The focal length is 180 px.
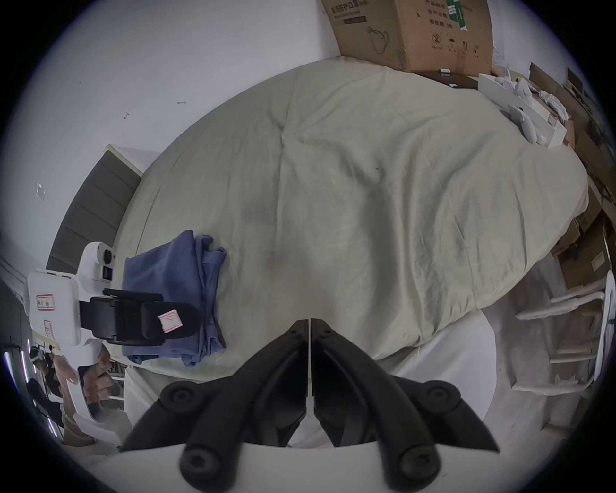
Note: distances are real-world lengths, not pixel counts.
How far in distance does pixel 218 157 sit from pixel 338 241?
0.378 metres

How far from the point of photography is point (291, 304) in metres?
0.181

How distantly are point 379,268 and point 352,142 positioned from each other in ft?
0.655

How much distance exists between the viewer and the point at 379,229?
7.04 inches

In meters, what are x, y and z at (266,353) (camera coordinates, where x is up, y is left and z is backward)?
(-0.046, 0.018, -0.069)

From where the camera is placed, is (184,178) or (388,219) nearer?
(388,219)

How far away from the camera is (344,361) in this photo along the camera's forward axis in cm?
6.2

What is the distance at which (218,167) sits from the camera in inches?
13.84

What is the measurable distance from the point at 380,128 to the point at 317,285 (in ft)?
0.878

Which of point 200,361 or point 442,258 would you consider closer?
point 442,258

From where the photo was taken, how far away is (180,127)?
0.777m

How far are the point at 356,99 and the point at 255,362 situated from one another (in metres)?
0.462

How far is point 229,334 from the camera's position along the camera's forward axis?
0.188 metres

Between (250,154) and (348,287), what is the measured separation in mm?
312

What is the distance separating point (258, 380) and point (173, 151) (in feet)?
3.378

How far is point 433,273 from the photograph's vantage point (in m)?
0.146

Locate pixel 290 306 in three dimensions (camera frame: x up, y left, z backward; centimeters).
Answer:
(-6.1, 1.8, -18.0)

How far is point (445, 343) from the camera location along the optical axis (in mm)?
124

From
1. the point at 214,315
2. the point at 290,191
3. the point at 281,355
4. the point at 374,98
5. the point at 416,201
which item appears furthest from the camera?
the point at 374,98

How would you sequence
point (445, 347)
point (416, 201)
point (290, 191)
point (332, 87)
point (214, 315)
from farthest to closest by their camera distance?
point (332, 87) → point (290, 191) → point (214, 315) → point (416, 201) → point (445, 347)

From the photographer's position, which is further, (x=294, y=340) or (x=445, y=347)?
(x=445, y=347)

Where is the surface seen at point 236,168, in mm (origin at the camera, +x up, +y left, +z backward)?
(154, 139, -319)

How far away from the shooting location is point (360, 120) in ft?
0.879
